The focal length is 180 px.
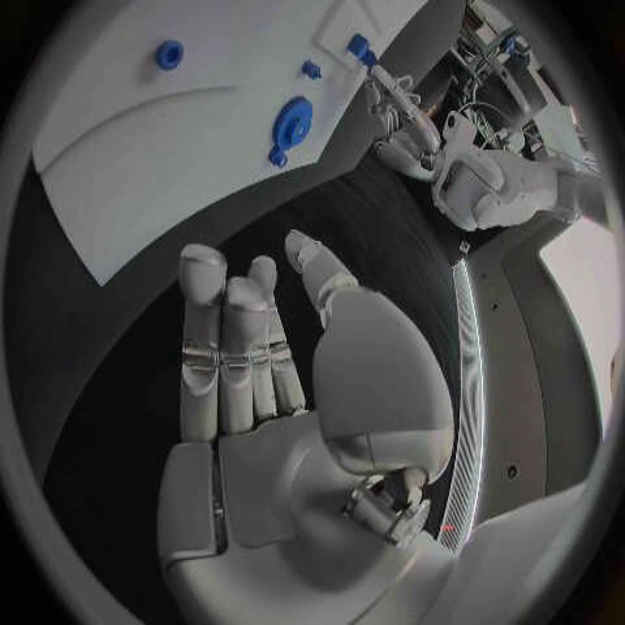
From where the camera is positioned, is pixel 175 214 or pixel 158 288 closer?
pixel 175 214

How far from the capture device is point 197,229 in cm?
18.9

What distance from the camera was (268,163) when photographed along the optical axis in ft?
0.675

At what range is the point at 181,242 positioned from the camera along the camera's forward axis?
0.177 metres

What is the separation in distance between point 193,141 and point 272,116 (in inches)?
3.66

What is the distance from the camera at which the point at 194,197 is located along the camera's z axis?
5.55 inches

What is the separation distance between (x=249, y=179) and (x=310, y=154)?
0.482 feet

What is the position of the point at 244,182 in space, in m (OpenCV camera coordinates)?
(-0.080, -0.133, 0.194)

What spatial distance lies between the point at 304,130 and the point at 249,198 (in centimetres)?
11.7

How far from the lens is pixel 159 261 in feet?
0.517

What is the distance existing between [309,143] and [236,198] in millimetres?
145

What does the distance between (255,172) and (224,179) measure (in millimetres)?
53

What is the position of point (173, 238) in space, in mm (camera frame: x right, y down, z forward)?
(-153, -67, 161)

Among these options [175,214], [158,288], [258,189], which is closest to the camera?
[175,214]

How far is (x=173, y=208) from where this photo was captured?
0.126 m

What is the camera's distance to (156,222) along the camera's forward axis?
0.116 metres

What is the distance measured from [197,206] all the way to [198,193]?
1.4 centimetres

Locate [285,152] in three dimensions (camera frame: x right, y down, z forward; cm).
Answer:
(-3.2, -19.3, 22.3)

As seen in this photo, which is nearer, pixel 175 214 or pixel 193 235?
pixel 175 214

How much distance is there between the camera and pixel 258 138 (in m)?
0.155

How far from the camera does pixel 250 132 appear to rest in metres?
0.139

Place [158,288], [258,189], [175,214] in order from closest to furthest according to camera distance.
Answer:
[175,214], [158,288], [258,189]
